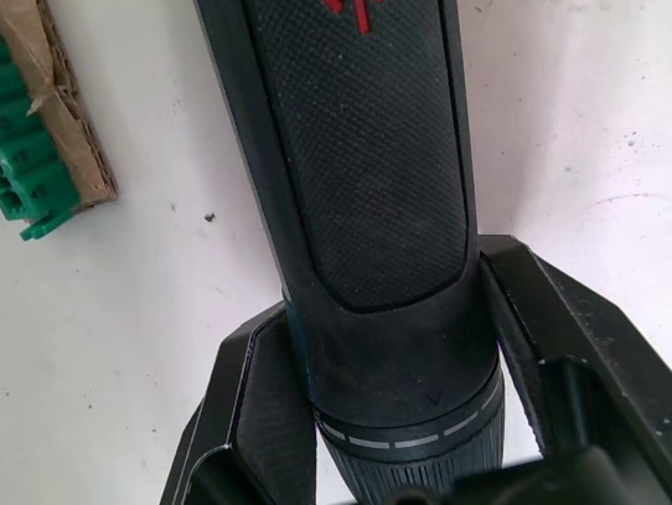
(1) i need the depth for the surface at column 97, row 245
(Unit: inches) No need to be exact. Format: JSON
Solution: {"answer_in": 5}
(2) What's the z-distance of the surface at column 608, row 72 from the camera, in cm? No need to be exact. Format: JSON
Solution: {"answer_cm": 9}
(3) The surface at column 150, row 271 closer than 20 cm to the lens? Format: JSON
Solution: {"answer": true}
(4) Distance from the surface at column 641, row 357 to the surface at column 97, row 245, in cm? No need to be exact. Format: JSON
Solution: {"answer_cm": 11}
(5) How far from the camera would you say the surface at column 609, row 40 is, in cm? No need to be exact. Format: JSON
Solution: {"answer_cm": 9}
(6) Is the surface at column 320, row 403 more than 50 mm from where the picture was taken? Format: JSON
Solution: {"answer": true}
